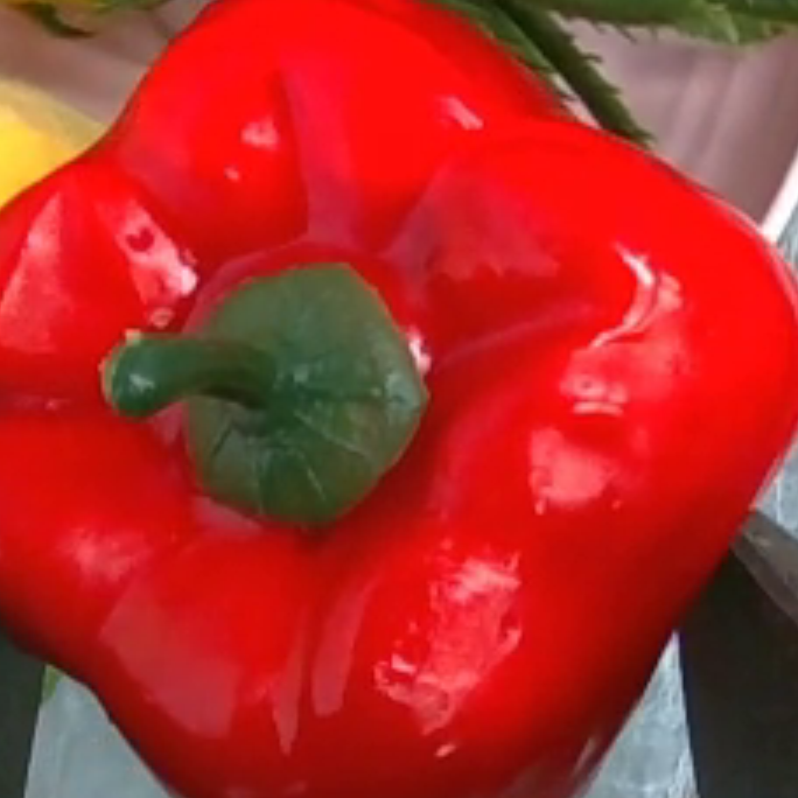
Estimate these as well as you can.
lens-to-red pepper at pixel (369, 397) distance: 11 cm.
depth to the plate at pixel (740, 117): 20 cm.
the red pepper at pixel (369, 397) width across: 7 cm.
